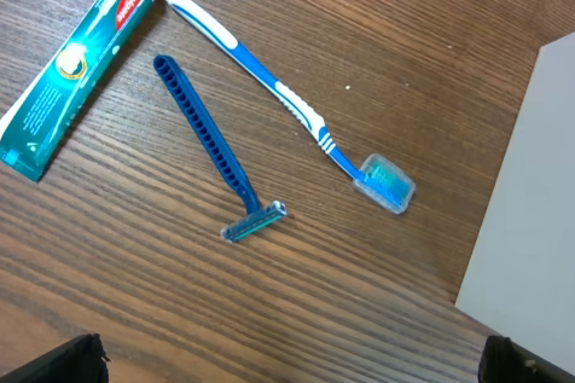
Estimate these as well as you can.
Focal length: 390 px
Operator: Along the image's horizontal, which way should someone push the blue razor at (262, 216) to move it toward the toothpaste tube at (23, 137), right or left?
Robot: Left.
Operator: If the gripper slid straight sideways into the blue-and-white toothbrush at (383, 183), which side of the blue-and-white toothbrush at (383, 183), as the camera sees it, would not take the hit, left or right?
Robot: Right.
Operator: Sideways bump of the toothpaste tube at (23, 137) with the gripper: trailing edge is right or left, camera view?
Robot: Right.
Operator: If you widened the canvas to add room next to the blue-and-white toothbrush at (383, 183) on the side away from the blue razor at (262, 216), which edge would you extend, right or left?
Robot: Right.
